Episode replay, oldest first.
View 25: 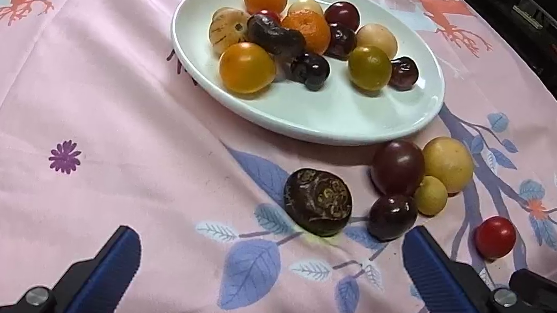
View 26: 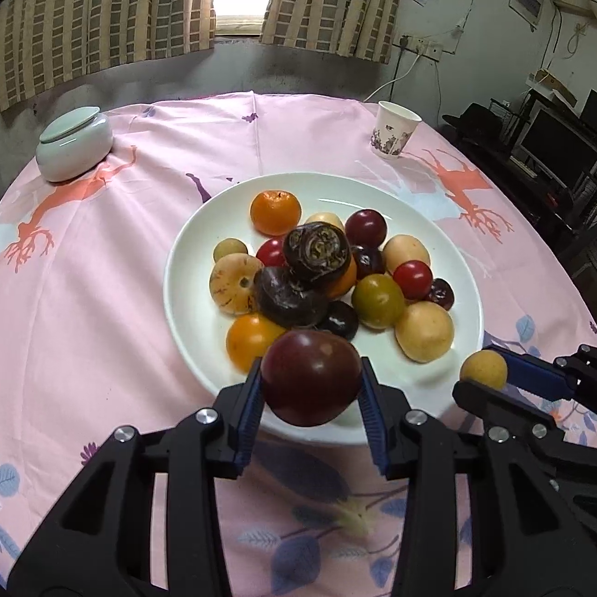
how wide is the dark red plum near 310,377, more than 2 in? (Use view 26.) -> No
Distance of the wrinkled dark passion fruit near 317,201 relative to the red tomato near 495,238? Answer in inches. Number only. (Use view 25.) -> 5.2
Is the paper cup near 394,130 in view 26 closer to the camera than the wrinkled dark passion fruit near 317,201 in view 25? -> No
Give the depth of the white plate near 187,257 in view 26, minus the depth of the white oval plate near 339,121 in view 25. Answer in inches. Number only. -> -2.1
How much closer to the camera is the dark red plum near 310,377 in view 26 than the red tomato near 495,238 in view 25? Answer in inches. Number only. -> 3.5
